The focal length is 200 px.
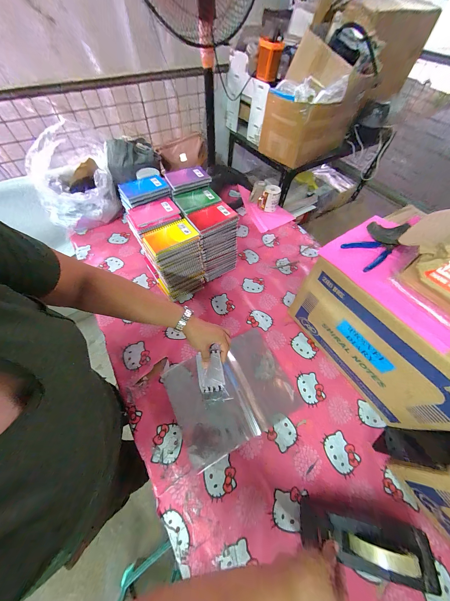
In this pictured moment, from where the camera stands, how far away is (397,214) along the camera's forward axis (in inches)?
20.43

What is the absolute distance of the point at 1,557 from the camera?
13.7cm

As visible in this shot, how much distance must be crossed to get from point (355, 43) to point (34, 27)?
1551 mm

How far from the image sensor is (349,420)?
1.785ft

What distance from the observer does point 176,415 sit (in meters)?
0.538

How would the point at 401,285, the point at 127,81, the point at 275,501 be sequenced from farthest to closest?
1. the point at 127,81
2. the point at 275,501
3. the point at 401,285

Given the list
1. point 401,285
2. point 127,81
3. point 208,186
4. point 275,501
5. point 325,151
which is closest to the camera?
point 401,285

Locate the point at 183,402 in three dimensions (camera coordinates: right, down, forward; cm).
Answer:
(-11.3, 27.8, 55.6)

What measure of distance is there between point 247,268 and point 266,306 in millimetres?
182

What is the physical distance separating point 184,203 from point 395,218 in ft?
1.912

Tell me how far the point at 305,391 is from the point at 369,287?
339mm

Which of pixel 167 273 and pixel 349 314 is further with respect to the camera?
pixel 167 273

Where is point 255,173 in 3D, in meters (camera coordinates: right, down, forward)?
(0.191, -0.784, 1.268)

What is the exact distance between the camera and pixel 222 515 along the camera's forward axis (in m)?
0.441

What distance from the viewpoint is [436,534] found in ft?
1.419

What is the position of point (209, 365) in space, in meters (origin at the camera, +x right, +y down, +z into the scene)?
(-0.037, 0.153, 0.479)

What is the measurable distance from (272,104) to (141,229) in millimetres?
725

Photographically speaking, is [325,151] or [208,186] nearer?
[208,186]

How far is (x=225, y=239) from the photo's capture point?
648 millimetres

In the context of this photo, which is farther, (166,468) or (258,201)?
(258,201)

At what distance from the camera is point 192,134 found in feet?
3.207

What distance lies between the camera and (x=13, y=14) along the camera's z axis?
3.222ft

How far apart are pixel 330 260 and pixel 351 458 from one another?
0.483 m
